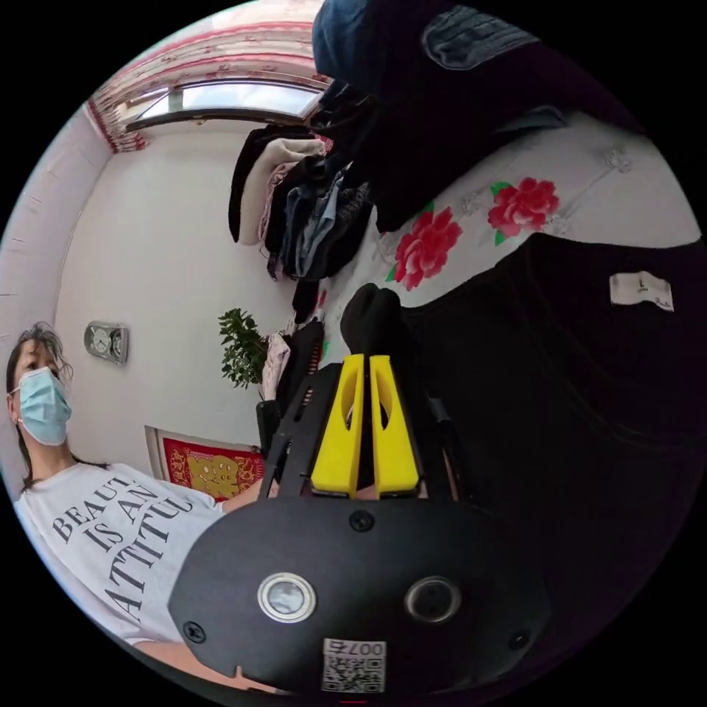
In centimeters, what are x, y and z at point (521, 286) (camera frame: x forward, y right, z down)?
(13.7, 14.9, -6.3)

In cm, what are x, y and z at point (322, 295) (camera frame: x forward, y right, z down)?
(101.4, -14.3, -31.9)

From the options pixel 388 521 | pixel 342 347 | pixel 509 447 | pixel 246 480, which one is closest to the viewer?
pixel 388 521

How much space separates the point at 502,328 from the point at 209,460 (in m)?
2.707

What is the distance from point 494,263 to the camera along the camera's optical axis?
7.56 inches

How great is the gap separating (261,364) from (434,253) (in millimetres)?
1055

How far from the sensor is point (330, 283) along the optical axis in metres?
0.914

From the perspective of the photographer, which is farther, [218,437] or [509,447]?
[218,437]

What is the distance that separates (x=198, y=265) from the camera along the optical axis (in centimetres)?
138.0

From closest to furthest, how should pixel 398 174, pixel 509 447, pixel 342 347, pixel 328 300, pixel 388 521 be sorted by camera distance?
pixel 388 521, pixel 509 447, pixel 398 174, pixel 342 347, pixel 328 300

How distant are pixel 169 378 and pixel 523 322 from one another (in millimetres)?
2316

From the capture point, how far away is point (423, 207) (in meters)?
0.335

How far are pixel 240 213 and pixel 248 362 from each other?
0.781 m

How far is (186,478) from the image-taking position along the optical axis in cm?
178.6

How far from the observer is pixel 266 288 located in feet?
5.344

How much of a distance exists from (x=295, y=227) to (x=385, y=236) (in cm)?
31.3

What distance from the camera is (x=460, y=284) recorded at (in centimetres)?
22.9

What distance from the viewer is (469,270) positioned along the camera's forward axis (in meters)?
0.228

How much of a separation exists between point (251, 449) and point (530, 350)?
8.117 feet

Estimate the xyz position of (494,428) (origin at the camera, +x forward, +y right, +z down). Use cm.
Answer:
(15.6, 13.1, 6.4)

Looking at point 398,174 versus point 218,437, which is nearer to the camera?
point 398,174

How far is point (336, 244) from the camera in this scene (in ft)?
2.117

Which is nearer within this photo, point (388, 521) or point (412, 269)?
point (388, 521)
